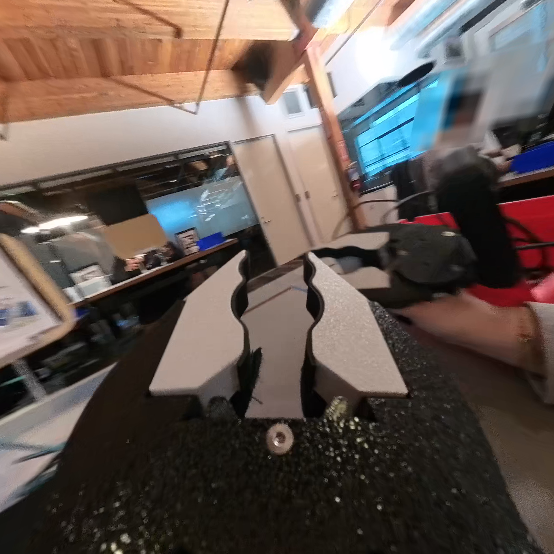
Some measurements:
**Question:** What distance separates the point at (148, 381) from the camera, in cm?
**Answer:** 6.4

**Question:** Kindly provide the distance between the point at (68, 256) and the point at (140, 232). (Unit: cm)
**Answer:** 231.1

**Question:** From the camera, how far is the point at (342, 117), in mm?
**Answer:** 4916

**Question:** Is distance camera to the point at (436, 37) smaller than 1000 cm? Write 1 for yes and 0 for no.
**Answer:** 1

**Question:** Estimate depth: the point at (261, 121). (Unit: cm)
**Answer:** 431.5

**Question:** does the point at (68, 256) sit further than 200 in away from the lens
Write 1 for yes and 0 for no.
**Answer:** 0

